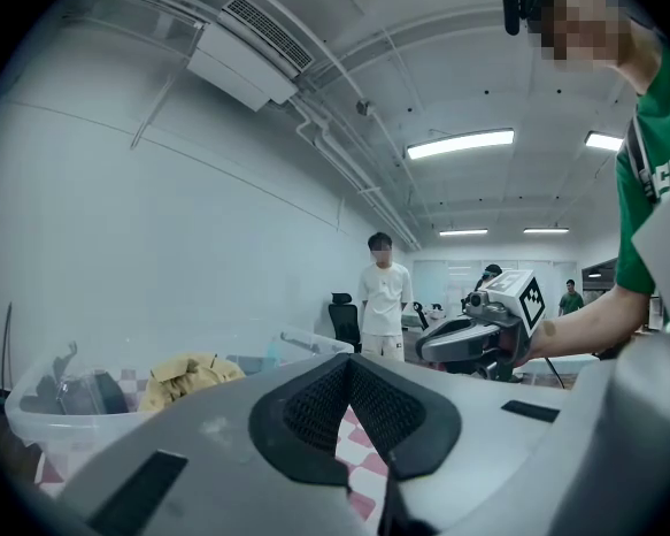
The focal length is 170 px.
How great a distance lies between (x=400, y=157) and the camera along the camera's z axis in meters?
2.00

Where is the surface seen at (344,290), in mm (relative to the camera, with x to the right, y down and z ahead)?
(150, 370, 2837)

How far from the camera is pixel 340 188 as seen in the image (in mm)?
2814

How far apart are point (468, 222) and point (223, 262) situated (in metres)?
5.79

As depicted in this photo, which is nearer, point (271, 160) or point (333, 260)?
point (271, 160)

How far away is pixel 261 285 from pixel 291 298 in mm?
421

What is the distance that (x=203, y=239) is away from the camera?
4.232ft

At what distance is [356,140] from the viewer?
210.0 cm

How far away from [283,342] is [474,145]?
2399mm

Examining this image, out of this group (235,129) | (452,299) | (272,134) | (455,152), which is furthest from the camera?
(452,299)

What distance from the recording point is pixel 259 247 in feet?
5.62

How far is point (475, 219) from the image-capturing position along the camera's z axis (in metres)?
4.01

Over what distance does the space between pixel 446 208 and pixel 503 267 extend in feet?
7.57

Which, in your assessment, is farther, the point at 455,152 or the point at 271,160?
the point at 455,152

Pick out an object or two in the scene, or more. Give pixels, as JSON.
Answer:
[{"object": "tan clothes", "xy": [192, 378]}]

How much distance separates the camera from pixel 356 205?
10.456 ft

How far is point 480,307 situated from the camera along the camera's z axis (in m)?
0.20

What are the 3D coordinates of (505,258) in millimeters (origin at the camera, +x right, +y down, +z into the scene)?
(4653, -285, 3566)
